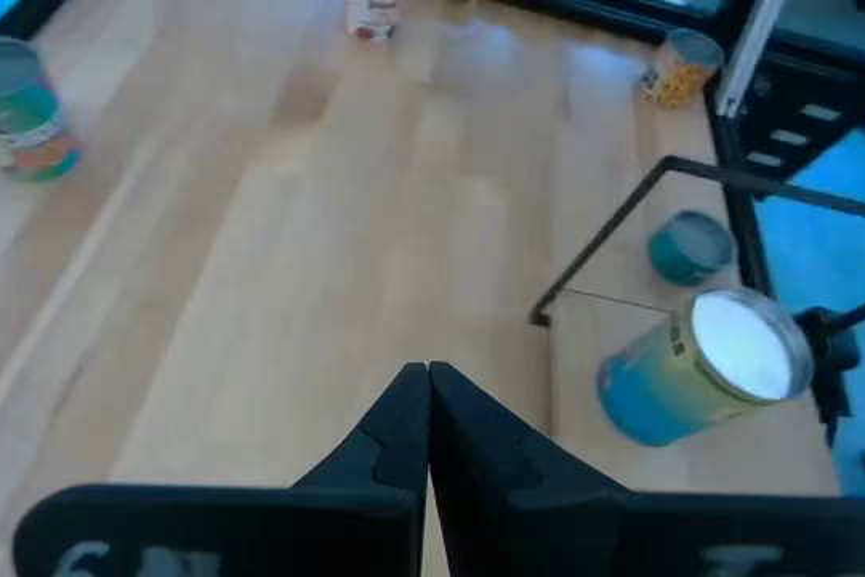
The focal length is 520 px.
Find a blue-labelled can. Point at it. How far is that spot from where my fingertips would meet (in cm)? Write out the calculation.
Where the fingertips would meet: pixel (422, 384), depth ≈ 11.0 cm
Blue-labelled can: pixel (692, 250), depth ≈ 45.2 cm
Ahead = object depth − fingertip depth = 45.2 − 11.0 = 34.2 cm
Right of the fingertips ≈ 27.0 cm
Down from the fingertips ≈ -5.7 cm
Total distance = √(ahead² + right² + down²) = √(34.2² + 27.0² + (-5.7)²) = 43.9 cm
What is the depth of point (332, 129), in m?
0.50
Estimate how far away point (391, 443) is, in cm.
6.9
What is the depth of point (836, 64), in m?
0.66
